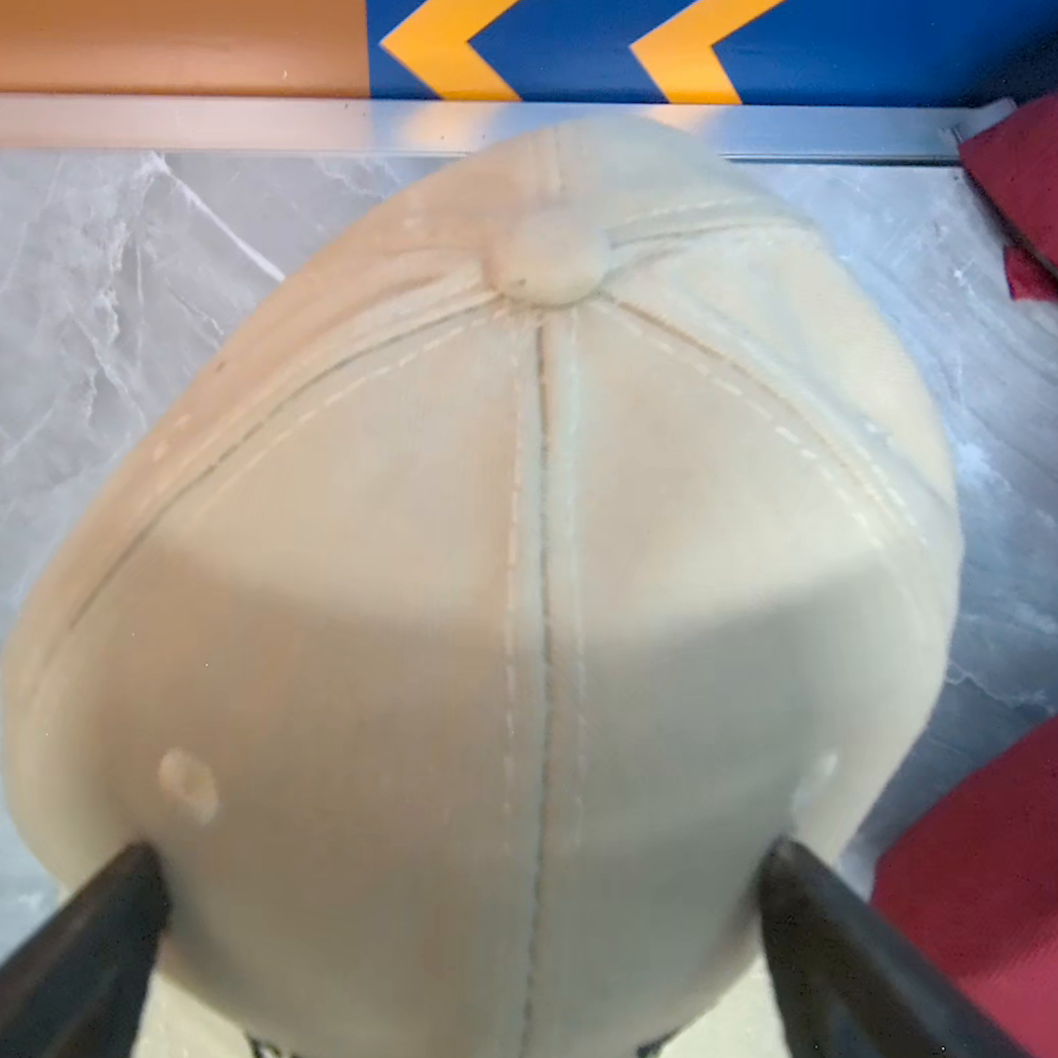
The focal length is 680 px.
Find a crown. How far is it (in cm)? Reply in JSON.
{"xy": [527, 552], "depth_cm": 7.9}
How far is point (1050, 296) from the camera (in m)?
0.217
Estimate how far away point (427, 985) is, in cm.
8.0
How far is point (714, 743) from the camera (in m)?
0.080
